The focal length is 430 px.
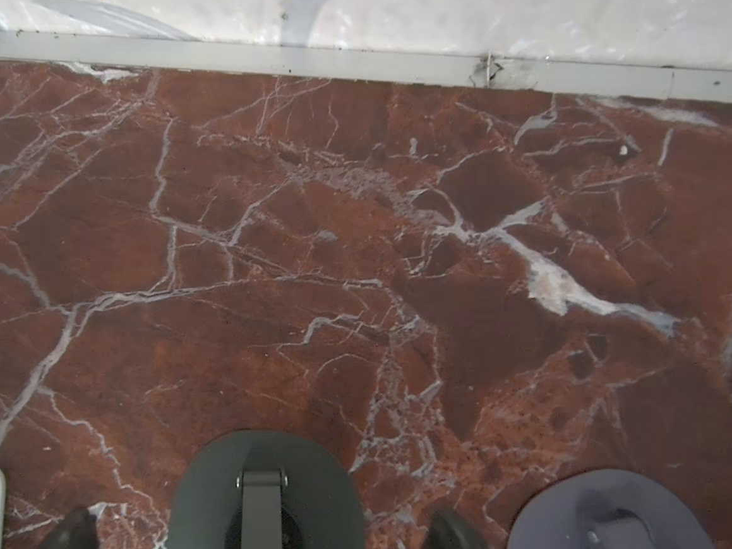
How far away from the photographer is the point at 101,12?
0.235m

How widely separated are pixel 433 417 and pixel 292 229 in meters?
0.105

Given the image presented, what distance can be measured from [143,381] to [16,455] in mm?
64

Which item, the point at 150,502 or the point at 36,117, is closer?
the point at 150,502

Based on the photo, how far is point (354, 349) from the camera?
20.3 centimetres

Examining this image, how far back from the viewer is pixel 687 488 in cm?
21.3

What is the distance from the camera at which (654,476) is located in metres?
0.212

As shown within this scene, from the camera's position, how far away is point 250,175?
21.8cm

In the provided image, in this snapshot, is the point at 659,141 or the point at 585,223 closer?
the point at 585,223

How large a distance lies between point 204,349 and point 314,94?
5.61 inches

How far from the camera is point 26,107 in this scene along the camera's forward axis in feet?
0.675

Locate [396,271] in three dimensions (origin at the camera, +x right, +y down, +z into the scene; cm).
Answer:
(1.2, -0.1, 21.7)

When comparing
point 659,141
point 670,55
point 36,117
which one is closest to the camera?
point 36,117

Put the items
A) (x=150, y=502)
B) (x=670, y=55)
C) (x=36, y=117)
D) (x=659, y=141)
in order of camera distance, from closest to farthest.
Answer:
(x=150, y=502)
(x=36, y=117)
(x=659, y=141)
(x=670, y=55)

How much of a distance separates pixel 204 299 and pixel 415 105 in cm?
14.8

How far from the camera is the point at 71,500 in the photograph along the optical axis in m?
0.160

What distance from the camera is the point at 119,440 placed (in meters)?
0.171

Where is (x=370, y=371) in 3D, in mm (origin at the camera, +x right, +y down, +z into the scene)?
(0, 42, 202)

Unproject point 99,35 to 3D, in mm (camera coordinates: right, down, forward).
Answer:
(-164, -140, 236)

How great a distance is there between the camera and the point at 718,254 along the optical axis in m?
0.248

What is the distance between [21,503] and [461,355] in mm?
207

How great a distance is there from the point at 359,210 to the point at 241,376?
0.318 ft

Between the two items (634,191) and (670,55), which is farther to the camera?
(670,55)
